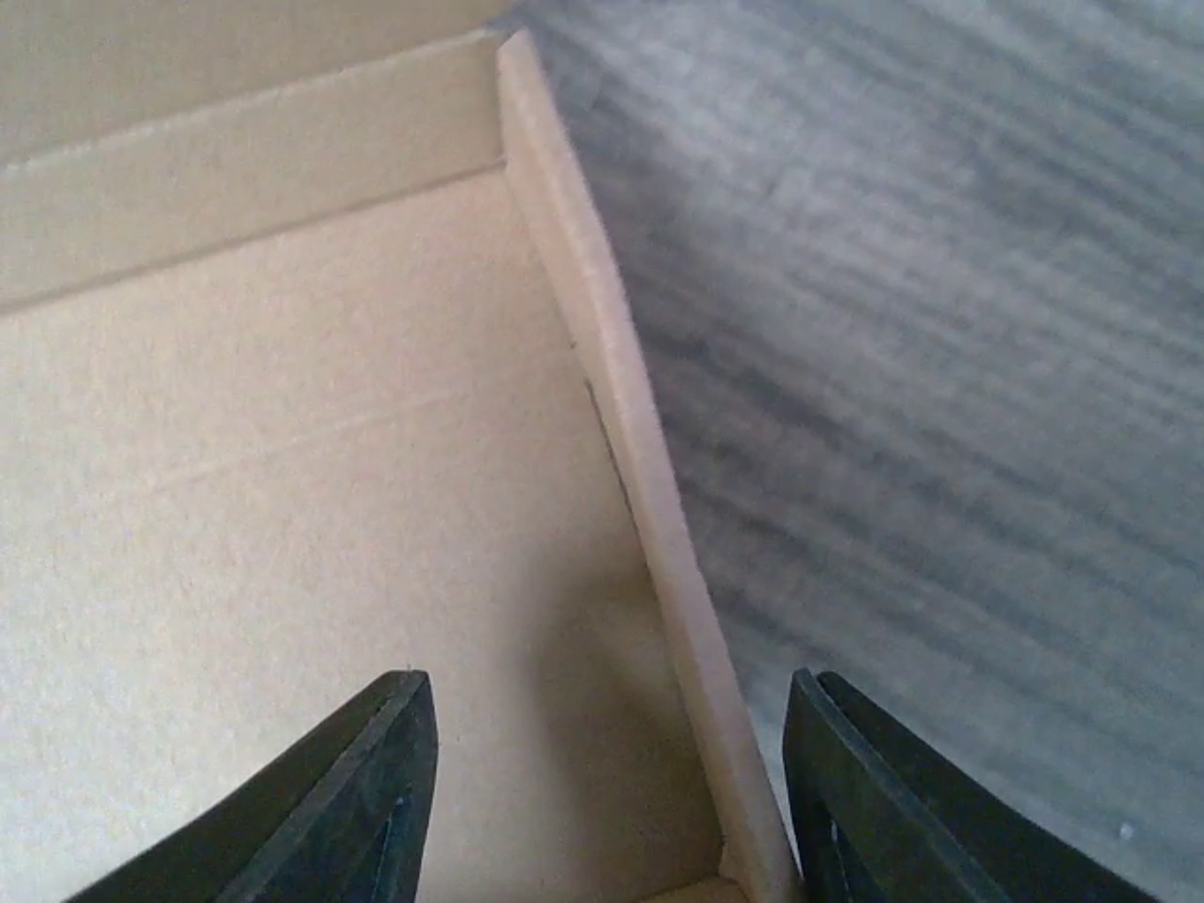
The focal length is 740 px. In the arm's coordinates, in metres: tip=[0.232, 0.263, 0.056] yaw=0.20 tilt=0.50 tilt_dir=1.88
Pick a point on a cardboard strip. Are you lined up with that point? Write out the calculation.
Cardboard strip: pixel (170, 189)
Going straight down, the gripper lands at: (624, 648)
Error right in the image ≈ -0.079 m
Error up in the image ≈ 0.082 m
Image right, in the arm's axes = (cos(yaw), sin(yaw)) = (cos(0.20), sin(0.20)) = (0.980, 0.199)
Image up, in the arm's axes = (-sin(yaw), cos(yaw)) = (-0.199, 0.980)
Move = error right × image right + error up × image up = -0.079 × (0.980, 0.199) + 0.082 × (-0.199, 0.980) = (-0.094, 0.065) m
Goal = tip + move = (0.232, 0.263) + (-0.094, 0.065) = (0.138, 0.328) m
Distance to move = √((-0.094)² + 0.065²) = 0.114 m
Lined up (within 0.02 m)? 0.114 ≥ 0.02, so no
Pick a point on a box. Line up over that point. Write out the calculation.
Box: pixel (332, 441)
Going straight down, the gripper lands at: (624, 648)
Error right in the image ≈ -0.055 m
Error up in the image ≈ 0.039 m
Image right, in the arm's axes = (cos(yaw), sin(yaw)) = (cos(0.20), sin(0.20)) = (0.980, 0.199)
Image up, in the arm's axes = (-sin(yaw), cos(yaw)) = (-0.199, 0.980)
Move = error right × image right + error up × image up = -0.055 × (0.980, 0.199) + 0.039 × (-0.199, 0.980) = (-0.062, 0.027) m
Goal = tip + move = (0.232, 0.263) + (-0.062, 0.027) = (0.170, 0.290) m
Distance to move = √((-0.062)² + 0.027²) = 0.068 m
Lined up already (within 0.02 m)? 0.068 ≥ 0.02, so no
